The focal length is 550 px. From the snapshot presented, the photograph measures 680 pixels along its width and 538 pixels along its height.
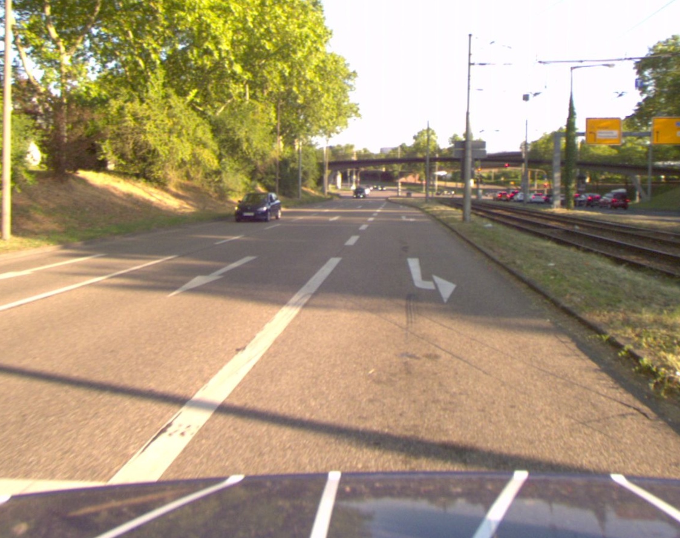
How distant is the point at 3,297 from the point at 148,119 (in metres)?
24.6

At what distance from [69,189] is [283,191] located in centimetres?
3742

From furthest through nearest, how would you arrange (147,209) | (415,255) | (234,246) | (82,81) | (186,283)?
(147,209) > (82,81) > (234,246) > (415,255) > (186,283)

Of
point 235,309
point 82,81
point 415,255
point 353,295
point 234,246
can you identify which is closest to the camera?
point 235,309

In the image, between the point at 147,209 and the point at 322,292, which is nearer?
the point at 322,292

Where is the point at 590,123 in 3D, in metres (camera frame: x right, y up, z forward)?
(18.31, 10.67, 39.43)

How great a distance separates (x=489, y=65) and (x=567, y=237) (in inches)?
319

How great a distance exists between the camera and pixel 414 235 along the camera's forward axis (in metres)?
19.3

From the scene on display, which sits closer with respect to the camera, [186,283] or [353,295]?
[353,295]

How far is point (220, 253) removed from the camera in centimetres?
1465

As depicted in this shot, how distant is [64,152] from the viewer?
75.9ft

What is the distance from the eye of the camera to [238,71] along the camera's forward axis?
105 feet

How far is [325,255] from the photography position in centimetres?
1409

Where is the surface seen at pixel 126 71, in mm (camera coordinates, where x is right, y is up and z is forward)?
(-13161, 12141, 32434)

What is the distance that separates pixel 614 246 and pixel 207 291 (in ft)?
42.3

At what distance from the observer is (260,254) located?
1437cm

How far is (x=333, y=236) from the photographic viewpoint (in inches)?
762

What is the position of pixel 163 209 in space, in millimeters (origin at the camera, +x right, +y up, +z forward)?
(-8999, 3074, 27847)

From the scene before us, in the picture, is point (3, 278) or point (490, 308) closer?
point (490, 308)

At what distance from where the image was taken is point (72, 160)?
902 inches

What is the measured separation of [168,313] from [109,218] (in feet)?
53.8

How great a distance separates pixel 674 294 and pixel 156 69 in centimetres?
3090

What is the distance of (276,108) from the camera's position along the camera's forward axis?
57803 millimetres
